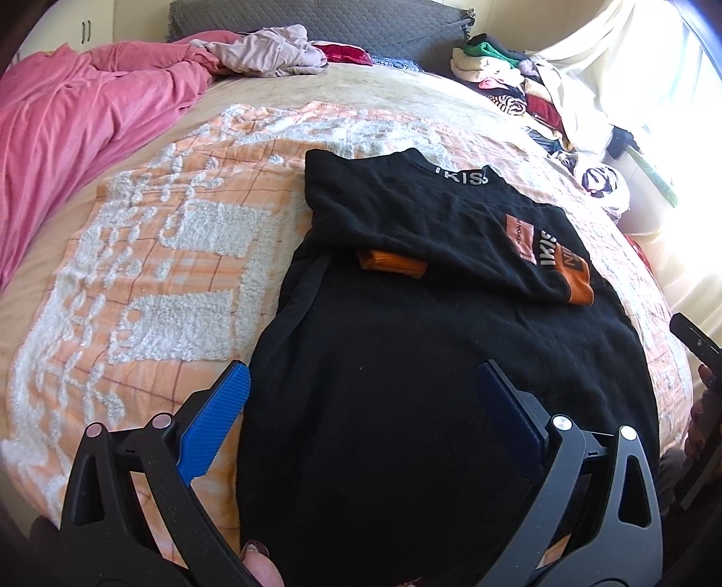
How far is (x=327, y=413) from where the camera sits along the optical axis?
13.9cm

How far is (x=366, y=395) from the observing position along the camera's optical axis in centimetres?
15.0

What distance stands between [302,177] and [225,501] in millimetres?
320

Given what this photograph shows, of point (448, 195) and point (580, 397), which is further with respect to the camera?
point (448, 195)

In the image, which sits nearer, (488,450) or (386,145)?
(488,450)

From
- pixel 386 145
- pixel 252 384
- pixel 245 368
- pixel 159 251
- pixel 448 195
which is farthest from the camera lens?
pixel 386 145

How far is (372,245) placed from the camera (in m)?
0.210

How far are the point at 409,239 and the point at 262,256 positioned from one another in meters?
0.123

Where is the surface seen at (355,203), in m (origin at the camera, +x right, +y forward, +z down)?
(-0.004, 0.245, -0.076)

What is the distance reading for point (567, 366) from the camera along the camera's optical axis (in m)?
0.175

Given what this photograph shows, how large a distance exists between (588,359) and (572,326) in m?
0.042

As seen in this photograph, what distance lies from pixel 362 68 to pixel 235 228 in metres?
1.334

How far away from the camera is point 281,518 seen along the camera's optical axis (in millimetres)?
104

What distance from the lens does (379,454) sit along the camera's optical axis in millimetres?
132

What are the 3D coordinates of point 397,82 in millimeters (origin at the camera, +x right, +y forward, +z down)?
(153, 903, -837)

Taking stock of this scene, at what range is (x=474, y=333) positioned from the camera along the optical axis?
18.7cm

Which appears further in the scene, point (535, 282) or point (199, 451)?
point (535, 282)

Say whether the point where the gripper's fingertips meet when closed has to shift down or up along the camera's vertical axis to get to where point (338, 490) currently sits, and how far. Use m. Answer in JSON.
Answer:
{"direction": "down", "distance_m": 0.072}

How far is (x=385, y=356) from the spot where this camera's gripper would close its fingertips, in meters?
0.041

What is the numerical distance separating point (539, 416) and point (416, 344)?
11.1cm

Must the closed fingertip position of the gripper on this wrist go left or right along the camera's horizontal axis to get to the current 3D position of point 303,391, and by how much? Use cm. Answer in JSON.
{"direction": "left", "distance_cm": 3.1}

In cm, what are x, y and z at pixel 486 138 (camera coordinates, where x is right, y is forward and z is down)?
(31.8, 57.8, -37.6)

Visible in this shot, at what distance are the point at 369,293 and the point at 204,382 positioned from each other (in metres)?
0.132

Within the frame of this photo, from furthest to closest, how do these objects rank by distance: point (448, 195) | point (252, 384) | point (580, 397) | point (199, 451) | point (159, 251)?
point (448, 195) → point (159, 251) → point (580, 397) → point (252, 384) → point (199, 451)

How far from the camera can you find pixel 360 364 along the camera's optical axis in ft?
0.529

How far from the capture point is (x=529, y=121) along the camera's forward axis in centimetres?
122.0

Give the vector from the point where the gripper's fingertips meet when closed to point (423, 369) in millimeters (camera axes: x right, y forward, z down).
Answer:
(40, 34, 16)
